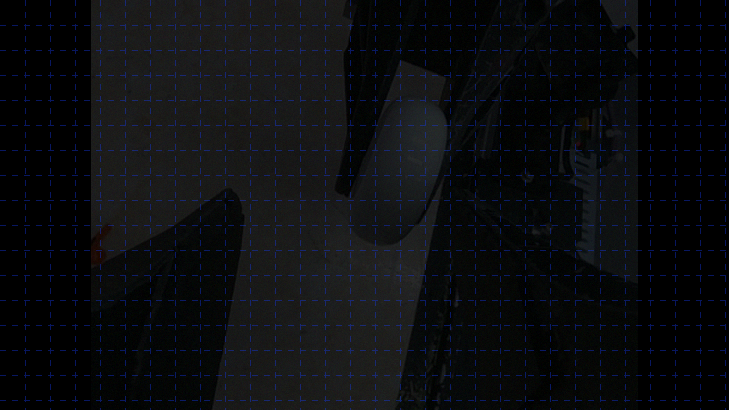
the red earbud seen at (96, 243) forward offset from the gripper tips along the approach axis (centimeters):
9
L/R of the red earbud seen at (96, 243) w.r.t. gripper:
left
